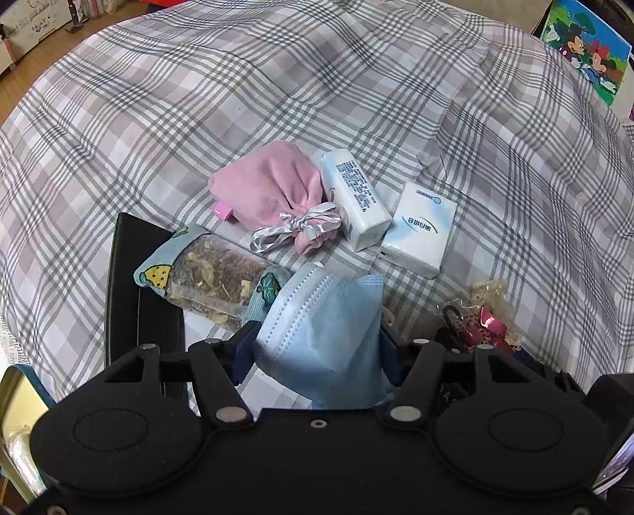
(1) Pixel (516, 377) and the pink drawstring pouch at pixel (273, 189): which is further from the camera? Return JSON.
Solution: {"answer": "pink drawstring pouch at pixel (273, 189)"}
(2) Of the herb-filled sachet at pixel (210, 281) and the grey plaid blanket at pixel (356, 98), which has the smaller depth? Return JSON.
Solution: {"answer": "herb-filled sachet"}
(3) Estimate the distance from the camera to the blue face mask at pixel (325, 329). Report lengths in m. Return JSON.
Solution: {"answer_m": 0.112}
